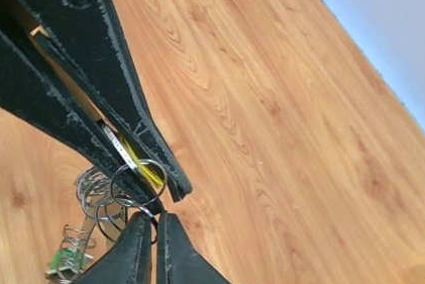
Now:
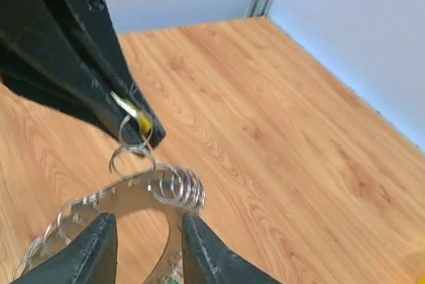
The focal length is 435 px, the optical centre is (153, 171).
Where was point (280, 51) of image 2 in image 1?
[311, 17]
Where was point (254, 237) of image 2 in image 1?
[257, 226]
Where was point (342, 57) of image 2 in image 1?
[377, 36]
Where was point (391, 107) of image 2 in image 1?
[418, 101]
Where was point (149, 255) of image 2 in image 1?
hidden
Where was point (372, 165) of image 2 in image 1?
[388, 162]
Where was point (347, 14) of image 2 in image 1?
out of view
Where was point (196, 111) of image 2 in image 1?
[213, 73]
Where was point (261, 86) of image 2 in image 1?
[287, 55]
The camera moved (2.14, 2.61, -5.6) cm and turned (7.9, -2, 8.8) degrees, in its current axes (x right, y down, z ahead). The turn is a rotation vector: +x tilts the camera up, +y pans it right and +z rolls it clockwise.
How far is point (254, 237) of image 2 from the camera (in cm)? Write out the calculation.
In image 1: (257, 226)
Lens distortion: small
Without the rotation = (257, 226) rotated by (-7.9, 2, -8.8) degrees = (288, 270)
Disparity in x = 288 - 254 = 34 px
Pixels from centre = 288 - 153 = 135 px
Depth = (focal length * move right - pixels from centre * move ahead) / disparity = (435 * 2.14 - 135 * (-5.6)) / 34 = (930.9 - (-756)) / 34 = 1686.9 / 34 = 49.6 cm
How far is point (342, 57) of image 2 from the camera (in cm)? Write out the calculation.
In image 1: (377, 36)
Lens distortion: small
Without the rotation = (377, 36) rotated by (-7.9, 2, -8.8) degrees = (369, 65)
Disparity in x = 369 - 342 = 27 px
Pixels from centre = 369 - 153 = 216 px
Depth = (focal length * move right - pixels from centre * move ahead) / disparity = (435 * 2.14 - 216 * (-5.6)) / 27 = (930.9 - (-1209.6)) / 27 = 2140.5 / 27 = 79.3 cm
